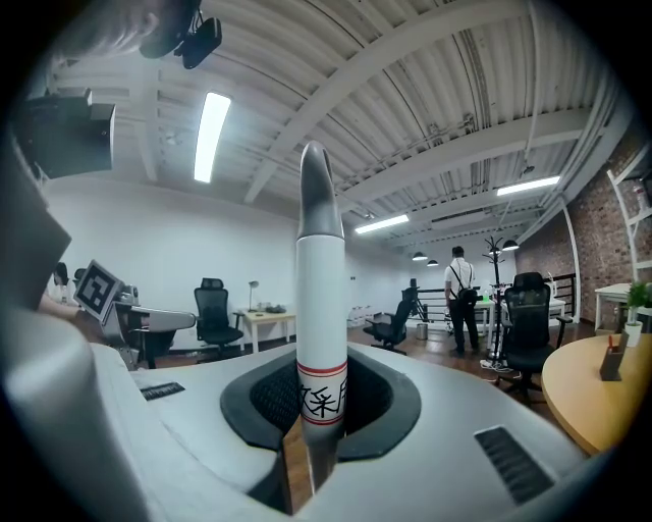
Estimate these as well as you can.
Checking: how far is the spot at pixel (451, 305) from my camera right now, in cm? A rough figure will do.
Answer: roughly 320 centimeters
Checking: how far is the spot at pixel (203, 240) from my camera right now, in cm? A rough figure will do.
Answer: roughly 379 centimeters
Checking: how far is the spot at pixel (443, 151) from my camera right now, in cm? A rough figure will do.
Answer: roughly 270 centimeters
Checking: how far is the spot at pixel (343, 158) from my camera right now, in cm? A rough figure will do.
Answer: roughly 361 centimeters
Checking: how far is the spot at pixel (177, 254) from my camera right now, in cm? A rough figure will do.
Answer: roughly 330 centimeters
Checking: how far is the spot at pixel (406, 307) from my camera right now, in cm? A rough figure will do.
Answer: roughly 311 centimeters
